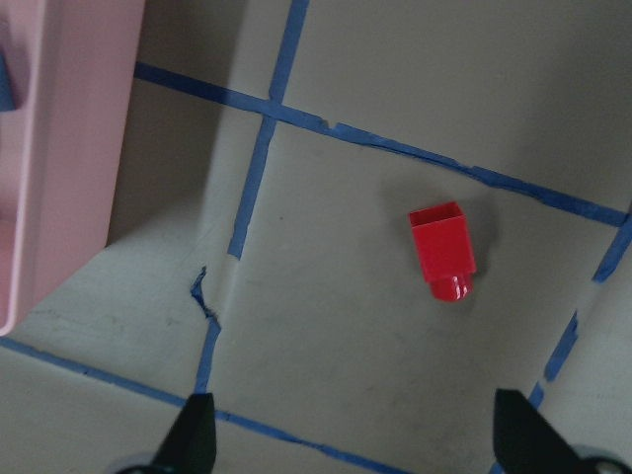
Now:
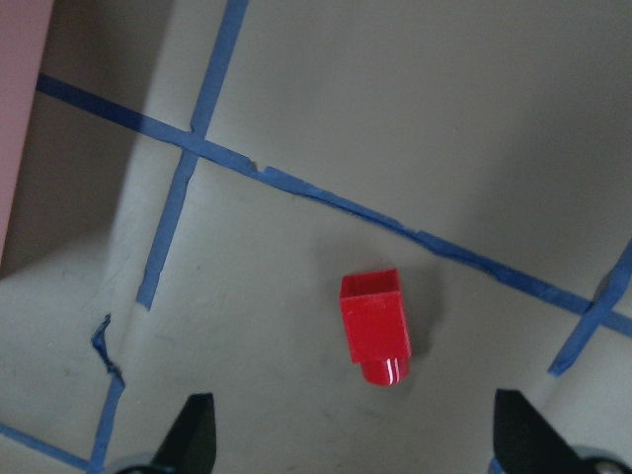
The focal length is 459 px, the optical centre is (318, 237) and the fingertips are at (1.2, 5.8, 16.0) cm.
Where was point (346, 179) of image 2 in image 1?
[406, 127]
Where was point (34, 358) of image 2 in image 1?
[139, 313]
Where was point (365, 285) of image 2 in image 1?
[431, 216]
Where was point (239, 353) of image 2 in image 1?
[320, 290]
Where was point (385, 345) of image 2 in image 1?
[453, 264]
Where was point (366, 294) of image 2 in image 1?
[435, 221]
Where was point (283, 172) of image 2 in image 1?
[351, 126]
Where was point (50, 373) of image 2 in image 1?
[154, 324]
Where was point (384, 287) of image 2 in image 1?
[449, 214]
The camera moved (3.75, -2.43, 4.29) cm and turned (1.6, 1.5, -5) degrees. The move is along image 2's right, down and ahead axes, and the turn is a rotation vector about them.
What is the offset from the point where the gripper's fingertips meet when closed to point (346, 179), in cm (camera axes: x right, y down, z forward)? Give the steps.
Same point in image 1: (406, 127)
Lens distortion: small
Without the rotation = (406, 127) rotated by (-1.6, -1.5, 5) degrees = (402, 148)
Parallax in x = 402 - 346 = 56 px
Pixels from centre = 402 - 318 = 84 px
Depth = (focal length * move right - pixels from centre * move ahead) / parallax = (459 * 3.75 - 84 * 4.29) / 56 = (1721.25 - 360.36) / 56 = 1360.89 / 56 = 24.3 cm
Right of the camera = (x - centre x) * depth / focal length = (346 - 318) * 24.3 / 459 = 1.5 cm
Down from the camera = (y - centre y) * depth / focal length = (179 - 237) * 24.3 / 459 = -3.1 cm
Offset = (right, down, depth) - fingertips = (1.5, -3.1, 24.3) - (1.2, 5.8, 16.0) = (0.3, -8.9, 8.3) cm
Between the fingers? no
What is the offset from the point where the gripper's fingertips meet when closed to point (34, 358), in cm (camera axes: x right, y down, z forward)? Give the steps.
Same point in image 1: (139, 313)
Lens distortion: small
Without the rotation = (139, 313) rotated by (-1.6, -1.5, 5) degrees = (118, 310)
Parallax in x = 118 - 34 = 84 px
Pixels from centre = 118 - 318 = -200 px
Depth = (focal length * move right - pixels from centre * move ahead) / parallax = (459 * 3.75 - (-200) * 4.29) / 84 = (1721.25 - (-858)) / 84 = 2579.25 / 84 = 30.7 cm
Right of the camera = (x - centre x) * depth / focal length = (34 - 318) * 30.7 / 459 = -19.0 cm
Down from the camera = (y - centre y) * depth / focal length = (358 - 237) * 30.7 / 459 = 8.1 cm
Offset = (right, down, depth) - fingertips = (-19.0, 8.1, 30.7) - (1.2, 5.8, 16.0) = (-20.2, 2.3, 14.7) cm
Between the fingers? no
